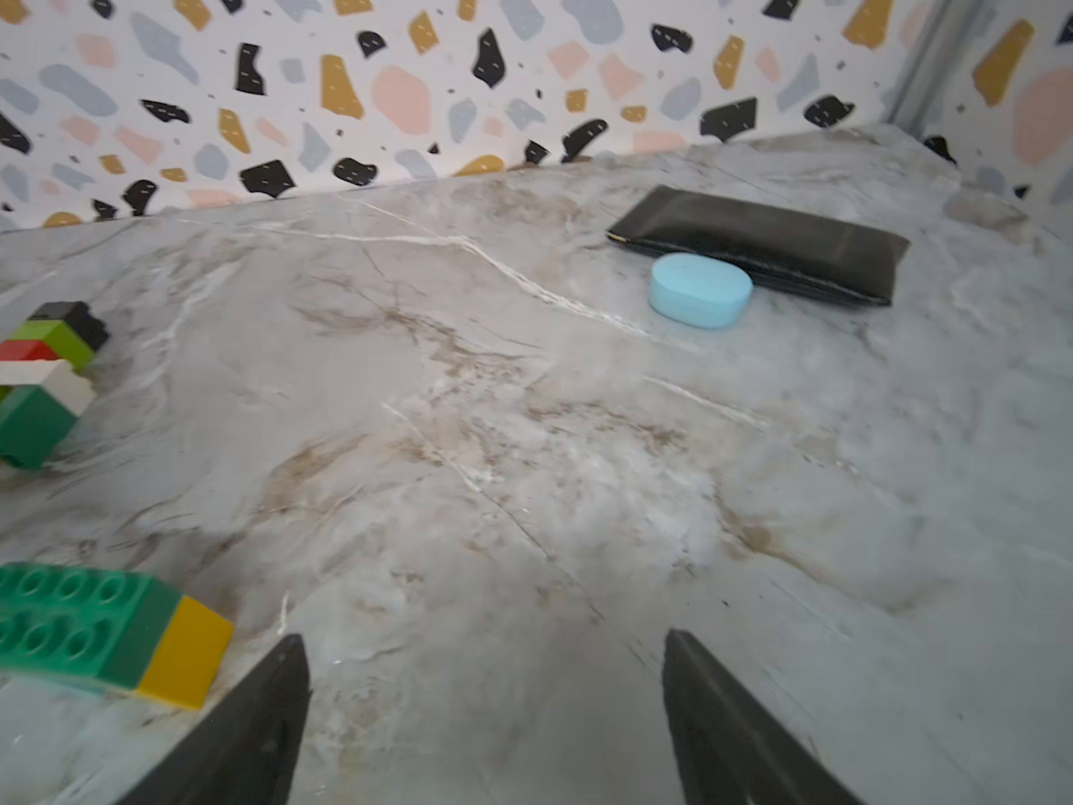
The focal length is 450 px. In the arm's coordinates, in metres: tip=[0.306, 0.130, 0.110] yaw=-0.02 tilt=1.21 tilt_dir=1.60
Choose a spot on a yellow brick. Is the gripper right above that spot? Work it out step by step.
Yellow brick: at (178, 677)
Going straight down, the gripper lands at: (524, 740)
Error right in the image ~ -0.131 m
Error up in the image ~ 0.016 m
Image right, in the arm's axes = (cos(yaw), sin(yaw)) = (cos(-0.02), sin(-0.02)) = (1.000, -0.020)
Image up, in the arm's axes = (-sin(yaw), cos(yaw)) = (0.020, 1.000)
Move = error right * image right + error up * image up = -0.131 * (1.000, -0.020) + 0.016 * (0.020, 1.000) = (-0.131, 0.019) m
New position = tip + move = (0.306, 0.130) + (-0.131, 0.019) = (0.175, 0.149) m
Length of the move = sqrt((-0.131)**2 + 0.019**2) = 0.132 m
Lined up (within 0.02 m)? 0.132 >= 0.02, so no
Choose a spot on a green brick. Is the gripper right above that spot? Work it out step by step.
Green brick: at (66, 624)
Going straight down, the gripper lands at: (524, 740)
Error right in the image ~ -0.151 m
Error up in the image ~ 0.023 m
Image right, in the arm's axes = (cos(yaw), sin(yaw)) = (cos(-0.02), sin(-0.02)) = (1.000, -0.020)
Image up, in the arm's axes = (-sin(yaw), cos(yaw)) = (0.020, 1.000)
Move = error right * image right + error up * image up = -0.151 * (1.000, -0.020) + 0.023 * (0.020, 1.000) = (-0.151, 0.026) m
New position = tip + move = (0.306, 0.130) + (-0.151, 0.026) = (0.155, 0.156) m
Length of the move = sqrt((-0.151)**2 + 0.026**2) = 0.153 m
Lined up (within 0.02 m)? 0.153 >= 0.02, so no
